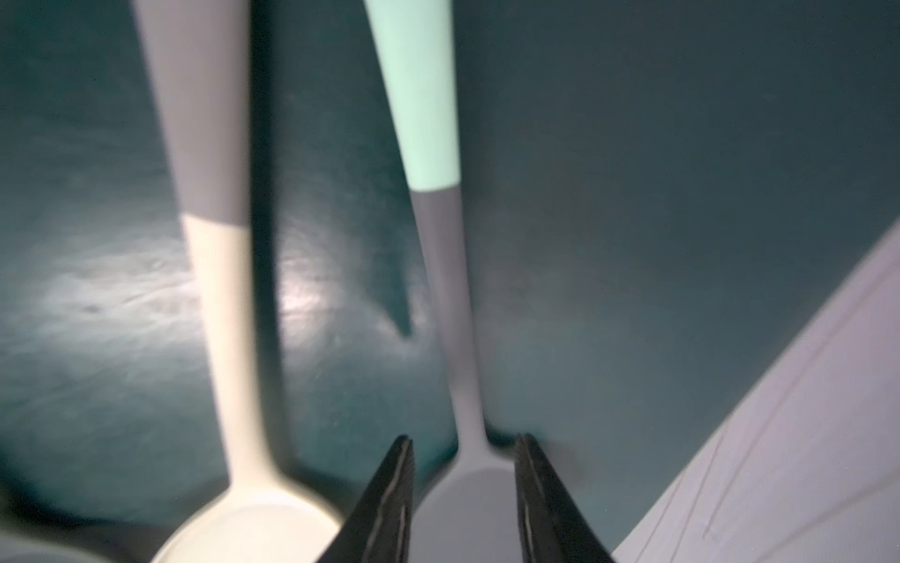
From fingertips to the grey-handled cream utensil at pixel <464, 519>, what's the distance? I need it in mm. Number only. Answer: 98
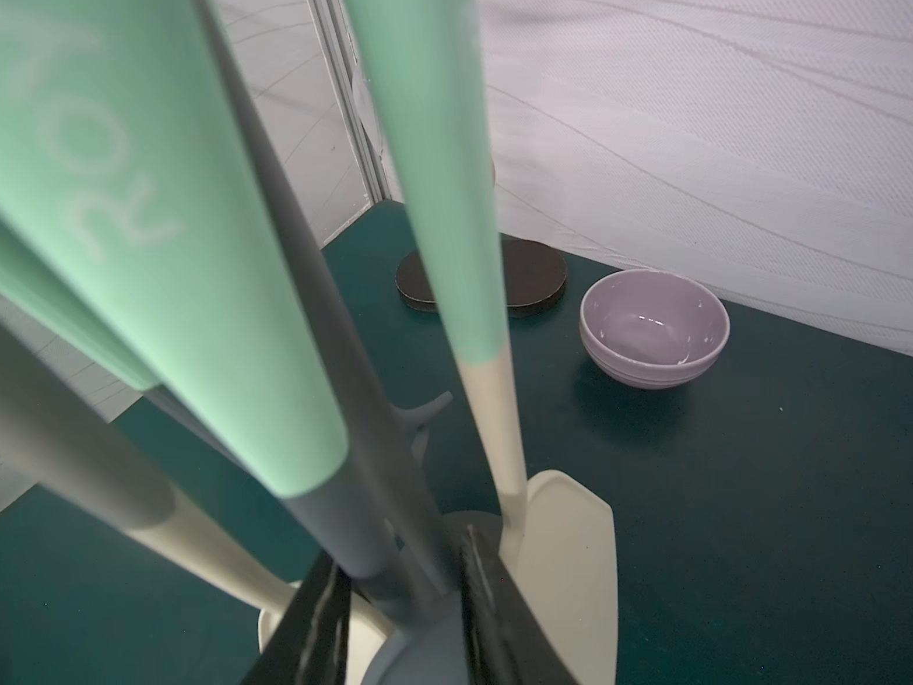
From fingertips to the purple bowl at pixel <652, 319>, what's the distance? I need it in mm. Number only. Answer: 404
